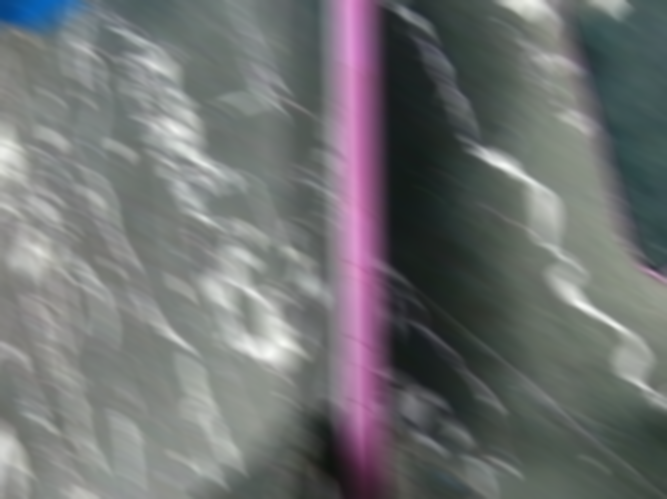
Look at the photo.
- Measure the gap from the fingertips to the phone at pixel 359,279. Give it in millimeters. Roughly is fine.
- 39 millimeters.
